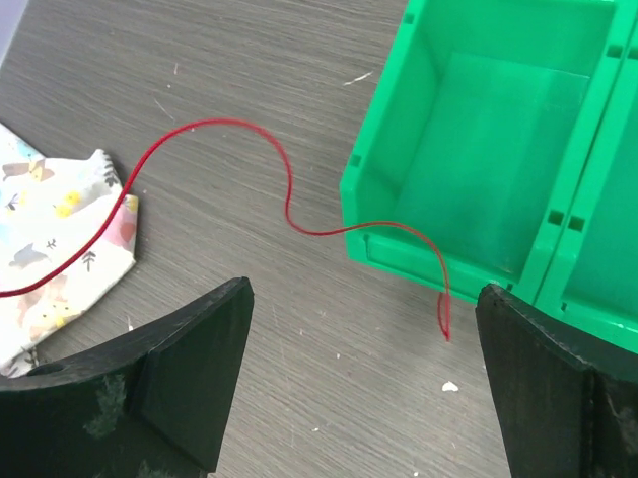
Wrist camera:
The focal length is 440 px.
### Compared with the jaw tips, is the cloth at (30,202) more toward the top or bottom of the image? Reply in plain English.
The cloth at (30,202) is closer to the top edge than the jaw tips.

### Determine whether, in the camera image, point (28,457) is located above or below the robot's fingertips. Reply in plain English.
In the camera image, point (28,457) is below the robot's fingertips.

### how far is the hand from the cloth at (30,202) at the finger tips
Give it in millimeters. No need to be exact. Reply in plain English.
roughly 425 mm

